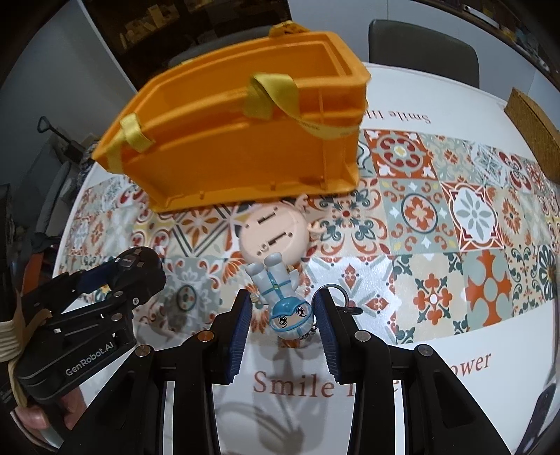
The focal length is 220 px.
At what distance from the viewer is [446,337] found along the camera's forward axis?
0.160 m

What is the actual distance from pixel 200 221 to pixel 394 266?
0.780 ft

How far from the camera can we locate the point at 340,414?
0.507 ft

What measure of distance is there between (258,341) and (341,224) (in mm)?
151

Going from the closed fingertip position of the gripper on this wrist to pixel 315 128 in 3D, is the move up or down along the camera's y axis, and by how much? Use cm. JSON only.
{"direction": "up", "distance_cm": 11.9}

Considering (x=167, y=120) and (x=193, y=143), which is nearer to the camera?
(x=167, y=120)

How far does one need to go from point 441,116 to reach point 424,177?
19.1cm

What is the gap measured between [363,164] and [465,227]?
15.8 centimetres

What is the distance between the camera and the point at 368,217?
0.226 meters

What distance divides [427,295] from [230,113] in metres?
0.247

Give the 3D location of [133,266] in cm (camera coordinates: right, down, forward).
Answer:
(-11.8, 2.0, 14.0)

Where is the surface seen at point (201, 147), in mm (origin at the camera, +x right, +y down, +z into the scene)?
(-75, -85, 175)

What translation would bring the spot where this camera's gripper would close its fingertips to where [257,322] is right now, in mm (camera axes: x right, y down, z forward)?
(-27, 46, 77)

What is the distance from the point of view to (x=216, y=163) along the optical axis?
0.206 metres

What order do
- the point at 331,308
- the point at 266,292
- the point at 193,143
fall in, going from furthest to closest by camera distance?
the point at 193,143 → the point at 266,292 → the point at 331,308

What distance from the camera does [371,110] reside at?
0.975 ft

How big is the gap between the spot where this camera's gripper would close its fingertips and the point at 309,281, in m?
0.087

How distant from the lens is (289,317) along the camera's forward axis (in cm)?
11.1

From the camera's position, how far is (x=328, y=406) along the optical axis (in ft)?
0.527

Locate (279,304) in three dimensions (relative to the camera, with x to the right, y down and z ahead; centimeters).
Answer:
(-0.2, 3.4, 11.4)

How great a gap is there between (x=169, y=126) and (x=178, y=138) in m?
0.018

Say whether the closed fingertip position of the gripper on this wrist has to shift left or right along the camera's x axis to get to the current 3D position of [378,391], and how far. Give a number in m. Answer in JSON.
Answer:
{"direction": "right", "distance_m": 0.026}

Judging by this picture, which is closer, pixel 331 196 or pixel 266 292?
pixel 266 292

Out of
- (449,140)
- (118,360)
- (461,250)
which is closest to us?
(461,250)

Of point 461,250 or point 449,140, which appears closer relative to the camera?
point 461,250

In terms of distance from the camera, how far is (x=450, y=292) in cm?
17.6

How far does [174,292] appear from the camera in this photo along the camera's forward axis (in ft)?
0.773
